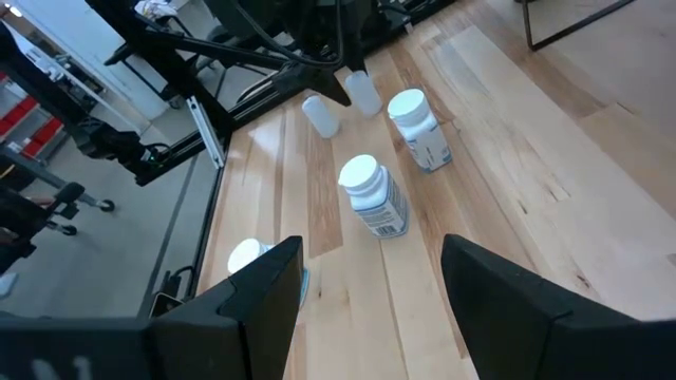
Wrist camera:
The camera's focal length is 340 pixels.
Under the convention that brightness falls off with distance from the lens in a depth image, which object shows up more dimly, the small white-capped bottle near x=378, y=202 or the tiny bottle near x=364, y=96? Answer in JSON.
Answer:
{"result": "the tiny bottle"}
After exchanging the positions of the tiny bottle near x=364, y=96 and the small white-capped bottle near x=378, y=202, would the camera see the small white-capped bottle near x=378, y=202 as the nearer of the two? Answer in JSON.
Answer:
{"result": "no"}
